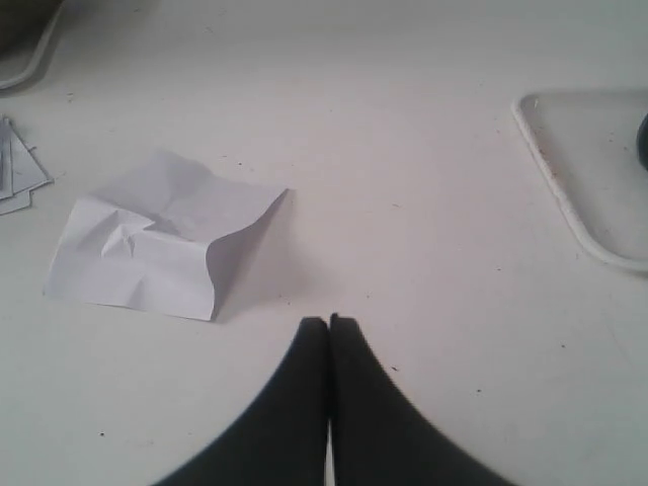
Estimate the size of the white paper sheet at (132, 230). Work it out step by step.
Physical size ≈ 10.7 cm
Edge pixels: (72, 212), (236, 263)
Size in the image = √((236 − 72)² + (263 − 212)²) = 172 px
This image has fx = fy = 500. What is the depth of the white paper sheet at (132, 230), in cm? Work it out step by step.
Depth = focal length × physical size / size in the image = 500 × 10.7 / 172 = 31.1 cm
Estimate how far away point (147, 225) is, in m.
0.299
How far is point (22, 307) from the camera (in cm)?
28.8
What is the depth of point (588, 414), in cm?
23.8
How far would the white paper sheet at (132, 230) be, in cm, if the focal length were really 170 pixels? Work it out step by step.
Depth = focal length × physical size / size in the image = 170 × 10.7 / 172 = 10.6 cm
